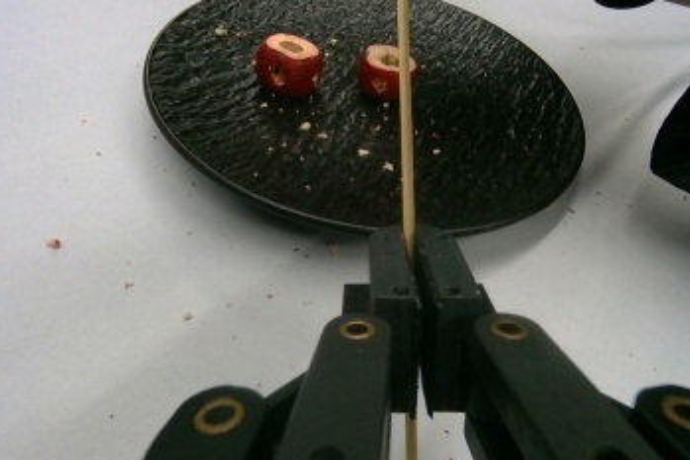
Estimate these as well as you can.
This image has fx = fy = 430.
width of the red slice at (289, 56) in scene (centimetres) = 3.1
